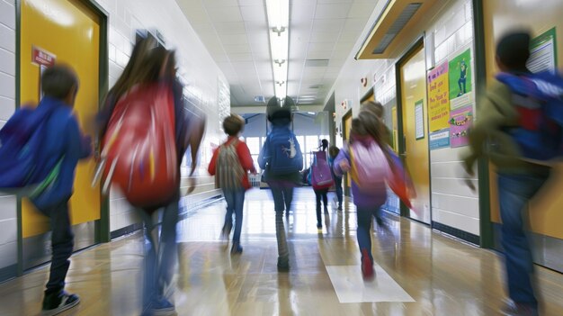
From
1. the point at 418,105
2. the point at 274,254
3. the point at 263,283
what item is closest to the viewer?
the point at 263,283

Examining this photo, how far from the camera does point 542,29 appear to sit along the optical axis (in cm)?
246

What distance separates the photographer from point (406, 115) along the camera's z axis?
5172 millimetres

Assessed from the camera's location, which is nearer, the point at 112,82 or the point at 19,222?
the point at 19,222

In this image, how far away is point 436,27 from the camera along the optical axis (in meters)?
4.06

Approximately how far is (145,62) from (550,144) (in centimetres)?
169

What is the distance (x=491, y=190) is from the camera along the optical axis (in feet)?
10.2

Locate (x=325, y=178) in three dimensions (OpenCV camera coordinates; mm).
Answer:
(584, 277, 4703)

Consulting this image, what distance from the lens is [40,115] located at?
1.66 meters

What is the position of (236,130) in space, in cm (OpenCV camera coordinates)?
(-42, -26, 330)

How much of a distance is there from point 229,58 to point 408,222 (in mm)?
6182

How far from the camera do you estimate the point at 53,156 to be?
1.64 meters

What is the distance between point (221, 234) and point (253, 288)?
1.63 metres

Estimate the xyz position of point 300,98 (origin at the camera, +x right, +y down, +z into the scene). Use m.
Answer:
(0.77, -2.37, 14.04)

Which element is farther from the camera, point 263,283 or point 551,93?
point 263,283

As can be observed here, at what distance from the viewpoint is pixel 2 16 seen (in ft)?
7.73

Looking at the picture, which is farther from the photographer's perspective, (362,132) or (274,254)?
(274,254)

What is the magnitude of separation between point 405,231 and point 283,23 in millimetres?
4432

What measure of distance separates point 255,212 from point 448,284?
453 centimetres

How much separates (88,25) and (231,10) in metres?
3.08

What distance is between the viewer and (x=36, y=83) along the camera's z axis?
8.96ft

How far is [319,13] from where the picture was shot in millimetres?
6293

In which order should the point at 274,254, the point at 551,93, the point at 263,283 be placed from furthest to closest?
the point at 274,254 > the point at 263,283 > the point at 551,93
